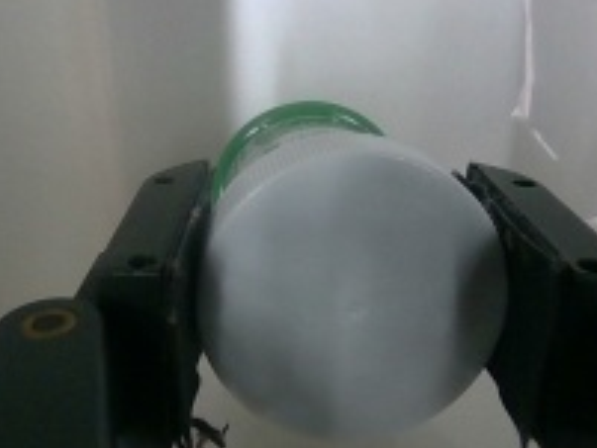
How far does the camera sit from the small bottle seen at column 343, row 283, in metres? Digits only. 0.084
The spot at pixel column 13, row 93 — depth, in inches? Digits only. 6.5
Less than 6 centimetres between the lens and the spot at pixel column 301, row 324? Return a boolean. false
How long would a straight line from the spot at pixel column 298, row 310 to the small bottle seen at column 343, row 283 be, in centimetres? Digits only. 0.7
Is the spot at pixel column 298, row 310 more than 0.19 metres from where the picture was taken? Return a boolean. false
